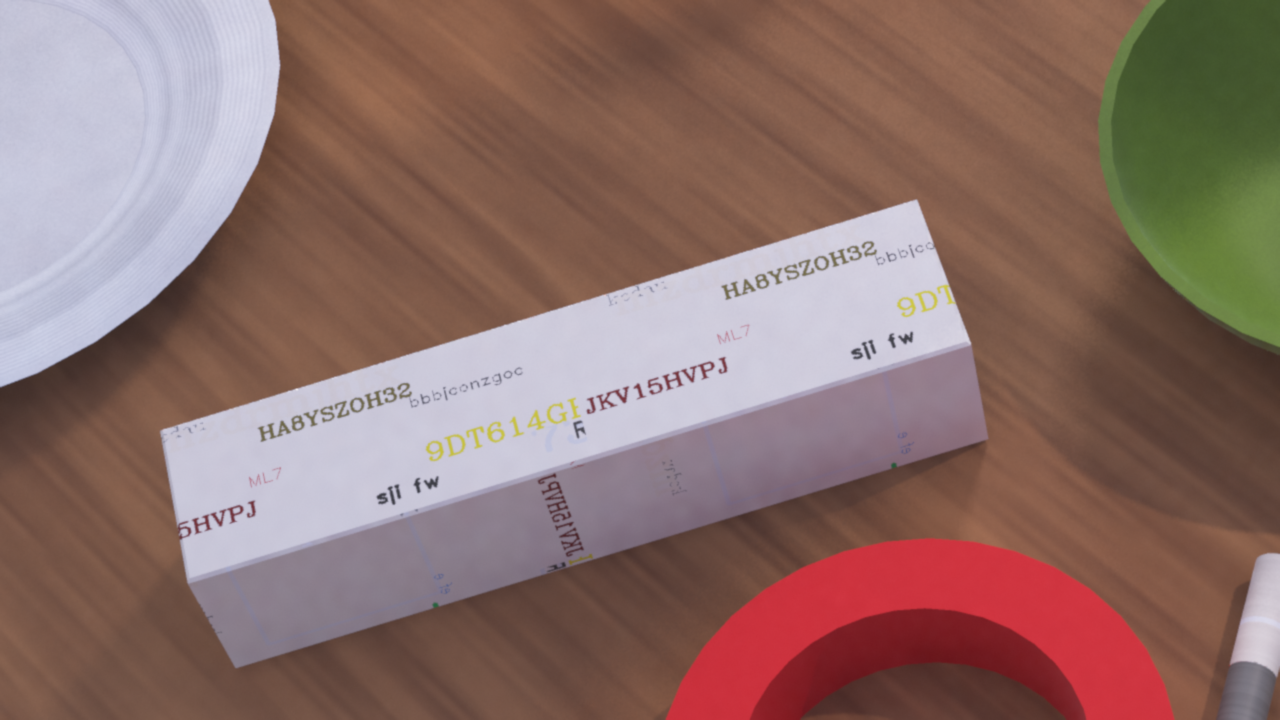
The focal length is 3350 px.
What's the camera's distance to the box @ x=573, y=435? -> 761 millimetres
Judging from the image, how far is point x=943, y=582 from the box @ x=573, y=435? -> 91 millimetres
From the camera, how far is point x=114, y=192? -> 877 millimetres
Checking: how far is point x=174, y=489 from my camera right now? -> 773 millimetres
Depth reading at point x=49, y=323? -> 844 millimetres
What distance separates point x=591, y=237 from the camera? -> 844 millimetres
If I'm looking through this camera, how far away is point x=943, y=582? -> 739 millimetres
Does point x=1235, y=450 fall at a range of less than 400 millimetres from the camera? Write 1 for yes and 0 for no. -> 0
